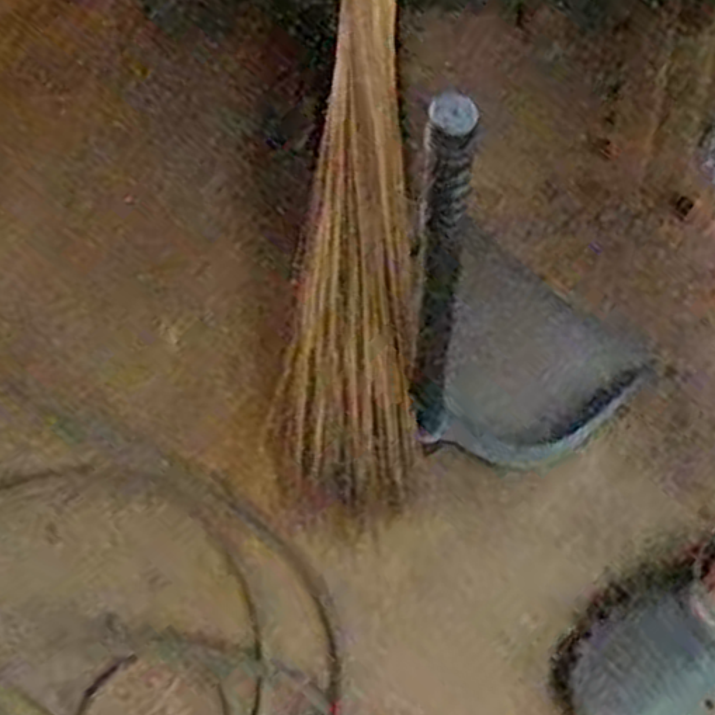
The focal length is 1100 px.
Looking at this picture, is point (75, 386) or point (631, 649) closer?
point (631, 649)

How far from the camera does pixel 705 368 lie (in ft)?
3.74

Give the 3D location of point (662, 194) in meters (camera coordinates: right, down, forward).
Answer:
(0.349, -0.186, 1.233)

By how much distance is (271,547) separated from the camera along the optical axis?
3.431ft

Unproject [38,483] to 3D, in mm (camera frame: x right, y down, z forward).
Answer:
(-316, 125, 1142)

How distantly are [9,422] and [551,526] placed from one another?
0.54m

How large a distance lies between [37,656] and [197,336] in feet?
1.11

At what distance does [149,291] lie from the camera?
1.14 m

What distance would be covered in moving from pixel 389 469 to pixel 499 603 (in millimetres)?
165

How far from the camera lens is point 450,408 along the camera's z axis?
1.08 m

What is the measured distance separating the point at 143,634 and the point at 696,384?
597 mm

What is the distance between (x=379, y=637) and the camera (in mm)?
1036

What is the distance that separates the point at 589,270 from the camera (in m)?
1.18

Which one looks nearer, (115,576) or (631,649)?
(631,649)

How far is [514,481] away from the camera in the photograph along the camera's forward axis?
1.10 meters

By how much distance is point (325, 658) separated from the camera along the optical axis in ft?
3.36

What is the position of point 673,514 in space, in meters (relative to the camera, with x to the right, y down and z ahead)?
(0.316, 0.157, 1.089)

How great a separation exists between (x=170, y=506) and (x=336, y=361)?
0.21 m

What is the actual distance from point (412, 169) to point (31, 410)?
0.46 metres

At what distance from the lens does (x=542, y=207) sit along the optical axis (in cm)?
110.6
